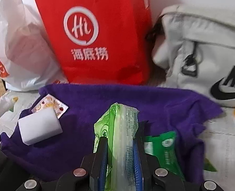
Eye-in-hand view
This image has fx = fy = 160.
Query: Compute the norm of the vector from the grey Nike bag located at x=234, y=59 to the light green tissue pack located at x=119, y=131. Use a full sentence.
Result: The vector from the grey Nike bag located at x=234, y=59 to the light green tissue pack located at x=119, y=131 has a length of 23.4 cm.
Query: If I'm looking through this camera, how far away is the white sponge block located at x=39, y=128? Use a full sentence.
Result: In camera coordinates, the white sponge block located at x=39, y=128 has a depth of 26.4 cm.
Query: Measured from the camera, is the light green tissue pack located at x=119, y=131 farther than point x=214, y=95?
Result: No
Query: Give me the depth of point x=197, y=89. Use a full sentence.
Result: Seen from the camera, point x=197, y=89 lies at a depth of 27.0 cm.
